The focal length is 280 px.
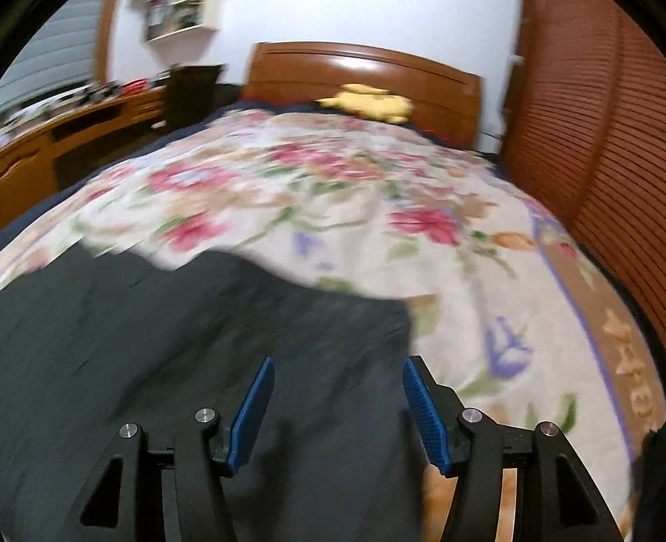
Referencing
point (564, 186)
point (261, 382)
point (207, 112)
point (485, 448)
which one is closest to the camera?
point (485, 448)

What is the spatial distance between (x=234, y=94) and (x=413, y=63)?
1027mm

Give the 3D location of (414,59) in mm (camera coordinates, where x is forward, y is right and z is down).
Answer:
(1184, 449, -1199)

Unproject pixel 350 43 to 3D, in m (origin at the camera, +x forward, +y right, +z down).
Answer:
(1.182, 0.093, -1.299)

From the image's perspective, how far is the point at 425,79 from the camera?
1226mm

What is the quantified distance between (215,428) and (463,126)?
1.722 meters

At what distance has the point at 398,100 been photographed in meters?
1.203

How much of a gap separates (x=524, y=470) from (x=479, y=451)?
0.070 ft

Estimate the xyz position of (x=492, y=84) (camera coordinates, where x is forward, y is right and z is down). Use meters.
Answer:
(1.202, 0.961, -1.158)

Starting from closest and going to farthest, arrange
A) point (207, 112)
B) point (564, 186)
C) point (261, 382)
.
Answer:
point (261, 382) → point (564, 186) → point (207, 112)

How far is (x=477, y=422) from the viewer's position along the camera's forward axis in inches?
2.45

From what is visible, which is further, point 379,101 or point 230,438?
point 379,101

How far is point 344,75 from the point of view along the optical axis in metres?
1.265

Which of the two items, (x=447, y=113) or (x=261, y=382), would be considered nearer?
(x=261, y=382)

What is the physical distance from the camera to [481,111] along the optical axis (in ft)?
4.302

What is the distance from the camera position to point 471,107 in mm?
1264

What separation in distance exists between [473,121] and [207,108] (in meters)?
1.422

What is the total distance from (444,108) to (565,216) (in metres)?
0.946

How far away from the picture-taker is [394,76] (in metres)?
1.237

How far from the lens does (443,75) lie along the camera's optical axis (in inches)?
47.25

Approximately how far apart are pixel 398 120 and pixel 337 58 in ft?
1.794

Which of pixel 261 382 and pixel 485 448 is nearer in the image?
pixel 485 448

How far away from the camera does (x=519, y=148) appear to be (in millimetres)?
1019
